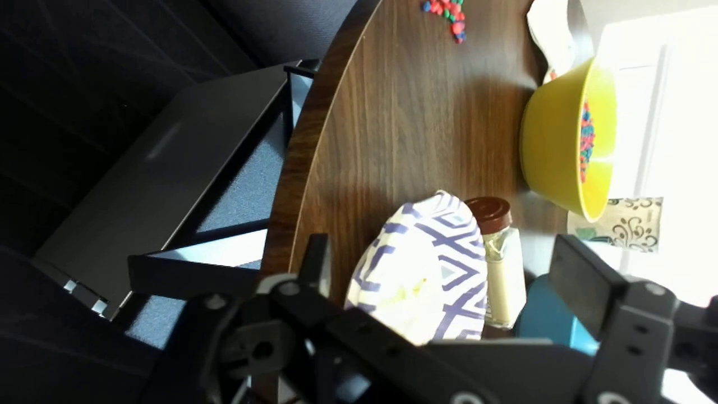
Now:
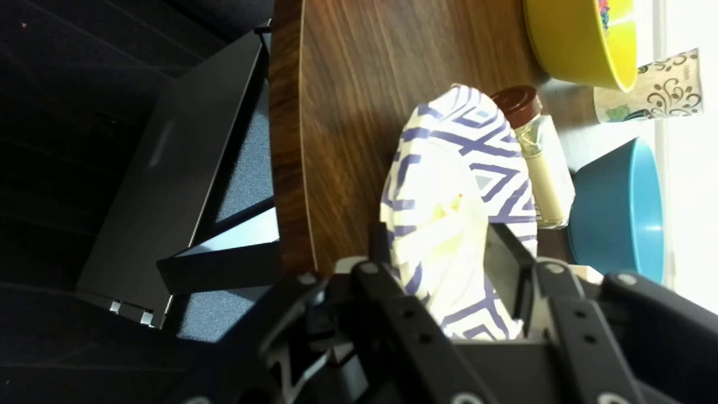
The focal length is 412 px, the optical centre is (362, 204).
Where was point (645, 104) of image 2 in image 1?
[610, 232]
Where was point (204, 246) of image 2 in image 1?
[179, 252]
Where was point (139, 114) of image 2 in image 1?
[151, 106]
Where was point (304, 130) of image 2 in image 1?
[306, 200]
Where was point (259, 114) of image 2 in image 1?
[266, 143]
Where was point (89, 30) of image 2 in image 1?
[130, 18]
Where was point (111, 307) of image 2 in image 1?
[66, 285]
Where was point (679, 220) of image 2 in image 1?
hidden
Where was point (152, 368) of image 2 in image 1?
[83, 356]
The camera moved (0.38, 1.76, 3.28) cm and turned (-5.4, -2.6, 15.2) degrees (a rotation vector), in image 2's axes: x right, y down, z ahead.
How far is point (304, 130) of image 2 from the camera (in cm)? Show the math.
In image 1: (306, 200)
Lens distortion: small
Without the rotation = (306, 200) rotated by (5.4, 2.6, -15.2) degrees = (320, 174)
Parallax in y = 174 − 130 = 44 px
Pixels from centre = 174 − 204 = -30 px
Depth = (focal length × move down − pixels from centre × move ahead) / parallax = (412 × 1.76 − (-30) × 3.28) / 44 = (725.12 − (-98.4)) / 44 = 823.52 / 44 = 18.7 cm
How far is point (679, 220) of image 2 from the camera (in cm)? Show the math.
In image 1: hidden, so can't triangulate
Depth by eye ≈ 98.8 cm
